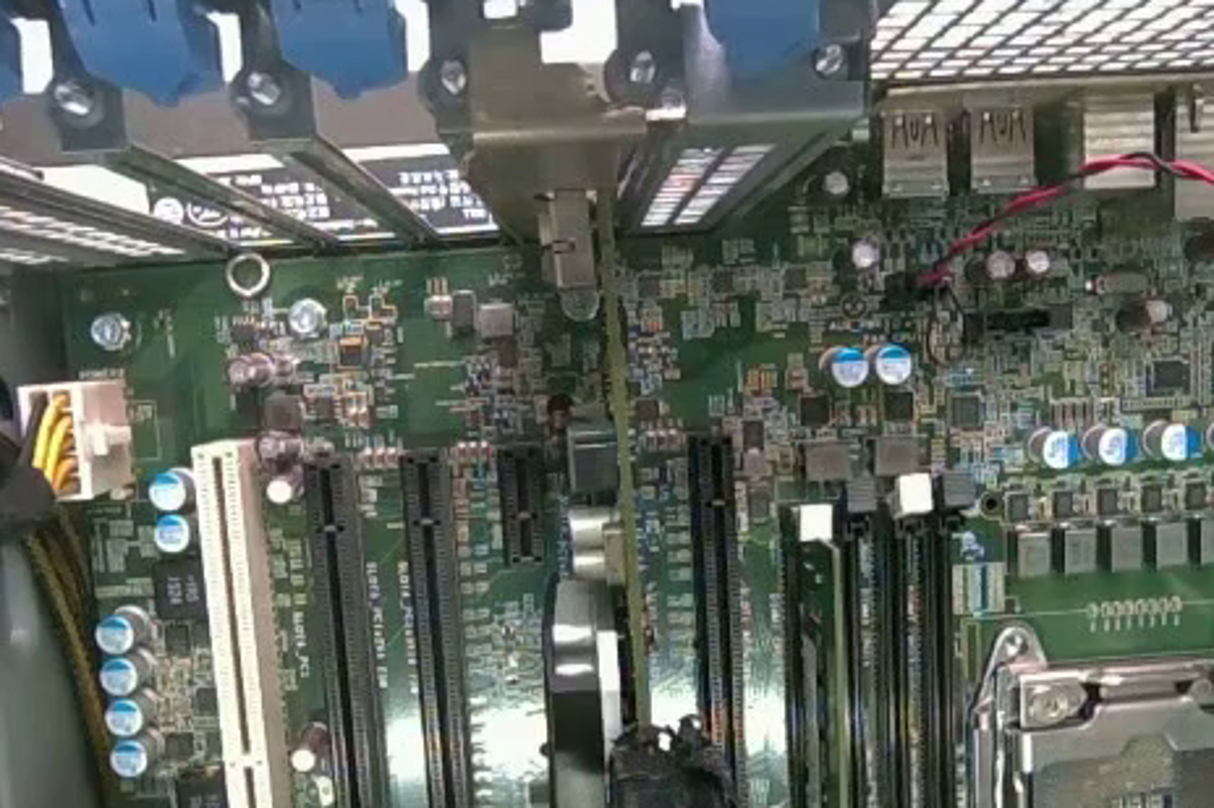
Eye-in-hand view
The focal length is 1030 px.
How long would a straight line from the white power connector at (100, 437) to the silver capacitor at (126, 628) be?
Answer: approximately 4.3 cm
